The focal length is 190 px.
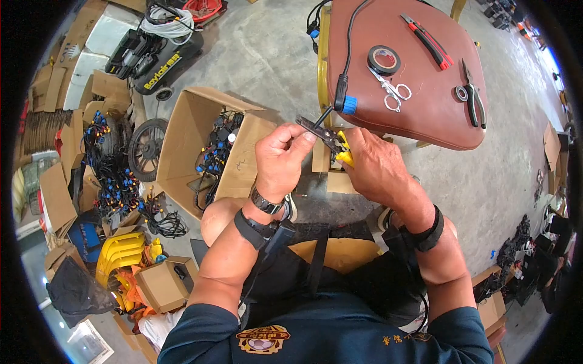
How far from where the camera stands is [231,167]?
0.537 meters

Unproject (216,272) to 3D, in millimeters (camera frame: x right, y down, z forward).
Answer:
(-144, 157, 289)

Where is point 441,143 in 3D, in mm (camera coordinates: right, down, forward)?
(280, -81, 274)

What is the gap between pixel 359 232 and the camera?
672 millimetres

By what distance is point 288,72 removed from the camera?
721 mm

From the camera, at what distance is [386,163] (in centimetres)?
23.9

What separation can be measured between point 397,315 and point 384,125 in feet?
1.373

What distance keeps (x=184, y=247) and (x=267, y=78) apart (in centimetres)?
112.7

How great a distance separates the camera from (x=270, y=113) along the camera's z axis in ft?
2.445

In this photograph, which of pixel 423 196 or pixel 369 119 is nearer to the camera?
pixel 423 196

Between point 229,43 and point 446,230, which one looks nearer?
point 446,230

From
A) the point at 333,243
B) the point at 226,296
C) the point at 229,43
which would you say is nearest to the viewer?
the point at 226,296

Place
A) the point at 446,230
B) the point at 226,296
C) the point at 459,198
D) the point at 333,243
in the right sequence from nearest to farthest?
1. the point at 446,230
2. the point at 226,296
3. the point at 333,243
4. the point at 459,198

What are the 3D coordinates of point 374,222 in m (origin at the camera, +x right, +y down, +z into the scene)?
(0.335, 0.159, 0.737)

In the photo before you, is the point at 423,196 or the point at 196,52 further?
the point at 196,52

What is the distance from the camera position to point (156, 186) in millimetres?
893

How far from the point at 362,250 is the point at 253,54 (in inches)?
37.45

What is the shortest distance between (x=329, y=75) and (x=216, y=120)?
674mm

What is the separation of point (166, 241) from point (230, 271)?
1188mm

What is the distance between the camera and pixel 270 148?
25.0 cm

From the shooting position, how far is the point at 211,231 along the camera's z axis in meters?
0.349

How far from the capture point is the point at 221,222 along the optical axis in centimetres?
35.2

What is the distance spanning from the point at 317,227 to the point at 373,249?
302mm
